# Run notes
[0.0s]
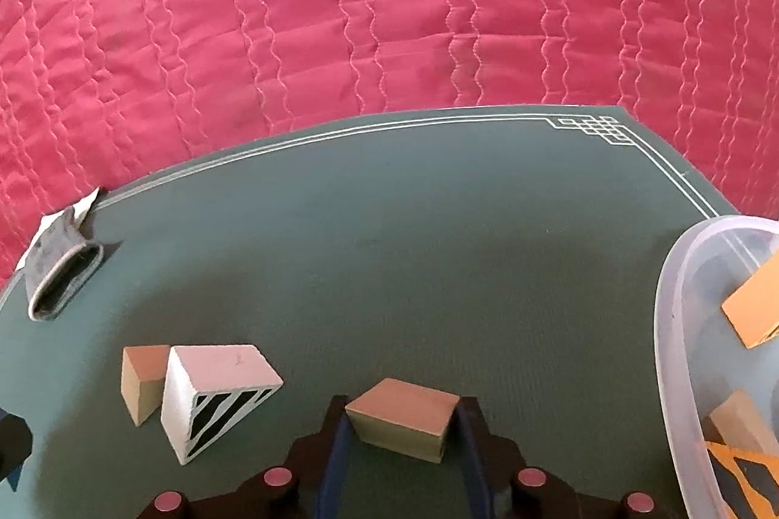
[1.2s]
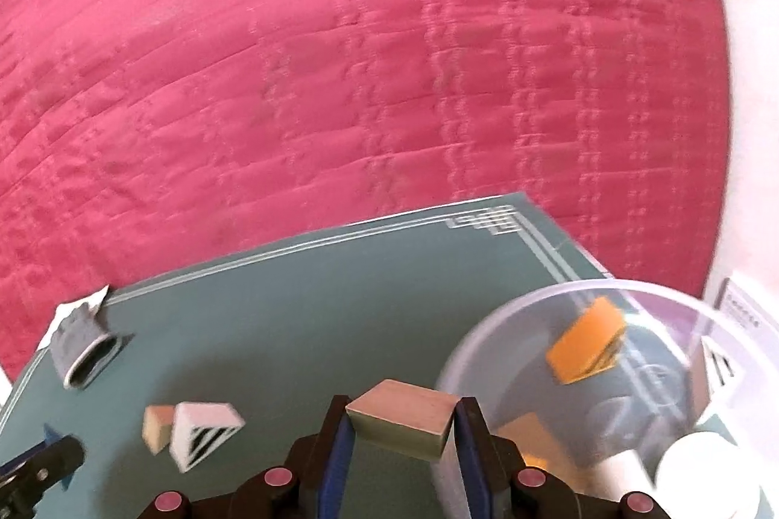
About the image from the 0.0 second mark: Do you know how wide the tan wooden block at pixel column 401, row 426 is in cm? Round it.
approximately 3 cm

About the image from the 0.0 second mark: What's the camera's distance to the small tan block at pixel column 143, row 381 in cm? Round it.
approximately 13 cm

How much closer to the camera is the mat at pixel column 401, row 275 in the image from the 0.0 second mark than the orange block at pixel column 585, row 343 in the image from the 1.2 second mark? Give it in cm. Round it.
4 cm

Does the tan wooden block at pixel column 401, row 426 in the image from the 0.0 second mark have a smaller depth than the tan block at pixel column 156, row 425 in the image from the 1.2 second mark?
yep

